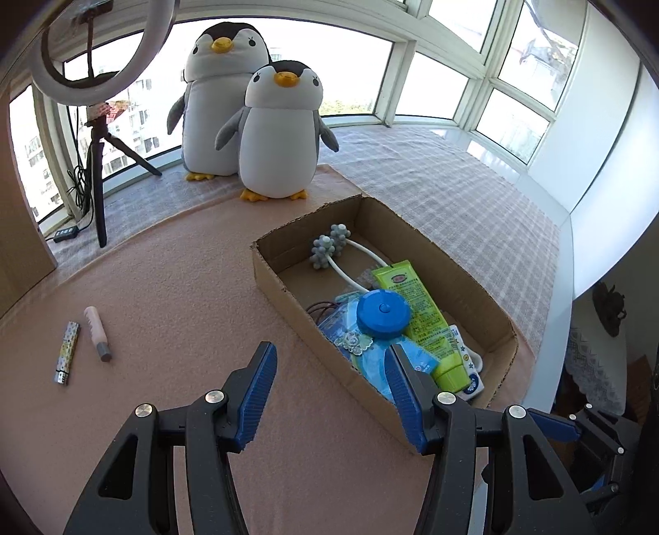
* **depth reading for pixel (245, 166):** 32 centimetres.
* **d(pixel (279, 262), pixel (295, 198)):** 15 centimetres.
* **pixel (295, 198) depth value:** 38 centimetres.
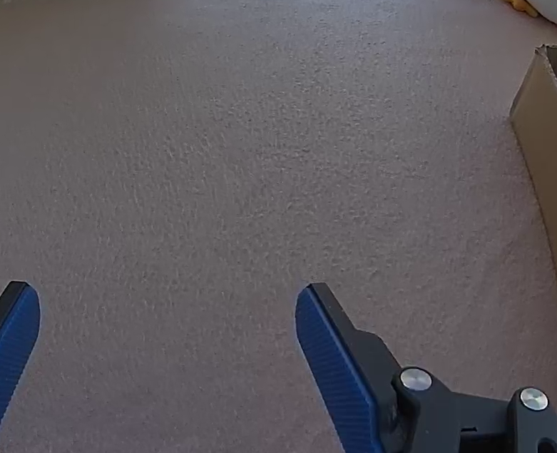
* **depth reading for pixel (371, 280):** 23 centimetres.
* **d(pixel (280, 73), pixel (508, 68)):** 19 centimetres.
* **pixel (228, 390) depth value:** 21 centimetres.
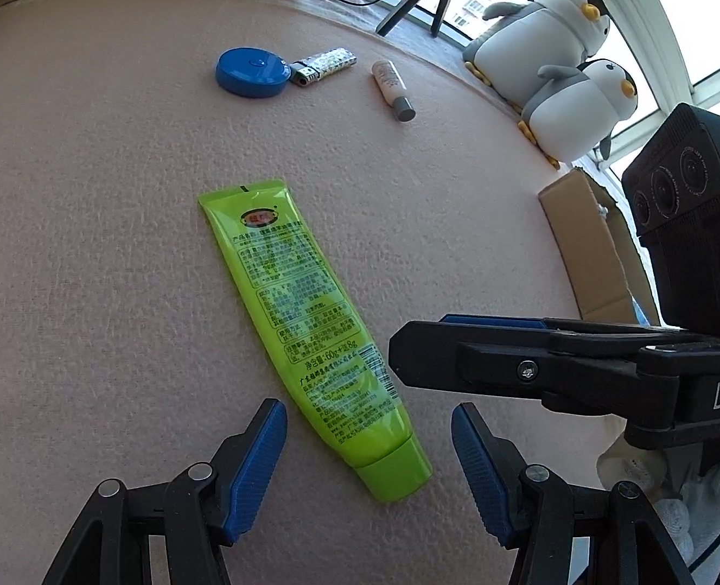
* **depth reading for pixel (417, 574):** 12 centimetres.
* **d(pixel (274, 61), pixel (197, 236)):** 14 centimetres.
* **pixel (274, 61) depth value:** 18 centimetres.
